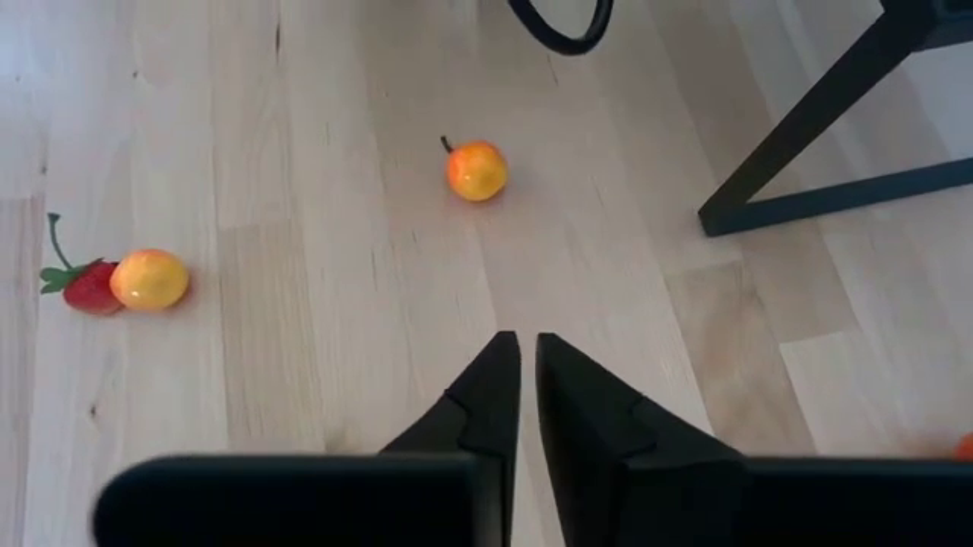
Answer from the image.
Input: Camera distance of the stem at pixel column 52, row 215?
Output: roughly 27.3 cm
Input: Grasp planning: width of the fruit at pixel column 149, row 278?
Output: roughly 3.2 cm
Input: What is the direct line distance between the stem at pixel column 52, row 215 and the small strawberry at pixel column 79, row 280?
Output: roughly 6.1 cm
